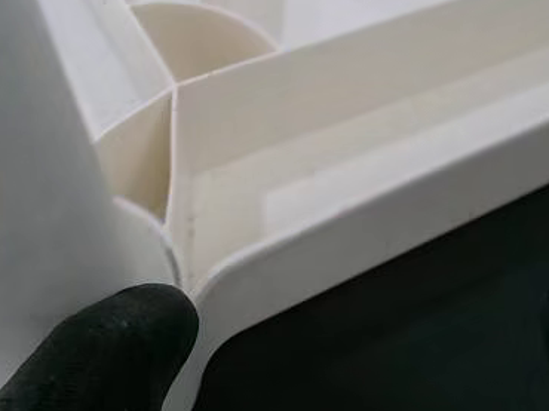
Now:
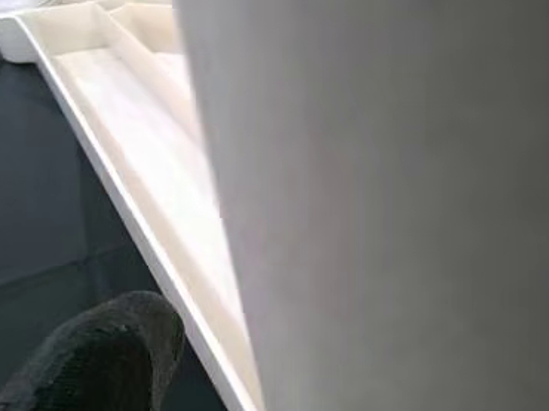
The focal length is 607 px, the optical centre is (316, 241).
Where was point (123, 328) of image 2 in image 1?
on the gripper
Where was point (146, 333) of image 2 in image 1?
on the gripper
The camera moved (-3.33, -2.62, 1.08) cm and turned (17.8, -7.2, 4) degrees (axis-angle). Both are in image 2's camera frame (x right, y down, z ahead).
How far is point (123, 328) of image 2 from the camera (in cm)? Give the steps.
In image 1: it moves with the camera, so can't triangulate
Depth by eye ≈ 8.2 cm
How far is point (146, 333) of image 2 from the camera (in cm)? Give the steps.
In image 1: it moves with the camera, so can't triangulate
Depth by eye ≈ 8.6 cm
